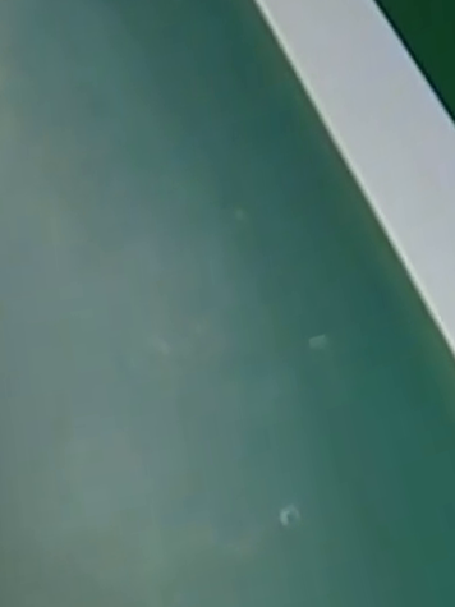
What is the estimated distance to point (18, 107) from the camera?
1.047 feet

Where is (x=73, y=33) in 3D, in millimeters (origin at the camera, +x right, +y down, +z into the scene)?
(-54, -94, 332)

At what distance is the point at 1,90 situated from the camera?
0.32 meters

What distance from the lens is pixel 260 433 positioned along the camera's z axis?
1.168ft

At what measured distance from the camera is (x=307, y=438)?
0.36m

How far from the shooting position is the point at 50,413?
0.32 metres

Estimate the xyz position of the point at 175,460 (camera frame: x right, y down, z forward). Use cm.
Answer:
(-1.9, 5.8, 34.5)

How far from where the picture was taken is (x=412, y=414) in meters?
0.37

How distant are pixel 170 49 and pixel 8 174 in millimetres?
75

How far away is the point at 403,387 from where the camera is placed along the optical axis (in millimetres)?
366

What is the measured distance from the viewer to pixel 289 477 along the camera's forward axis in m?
0.36

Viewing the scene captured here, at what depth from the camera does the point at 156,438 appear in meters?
0.34

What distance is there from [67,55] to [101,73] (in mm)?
13

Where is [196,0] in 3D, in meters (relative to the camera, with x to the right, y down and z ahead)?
(-0.011, -0.107, 0.339)

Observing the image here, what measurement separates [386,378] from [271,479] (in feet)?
0.19

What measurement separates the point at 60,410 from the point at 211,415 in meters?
0.06

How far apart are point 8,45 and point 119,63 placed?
0.127 feet
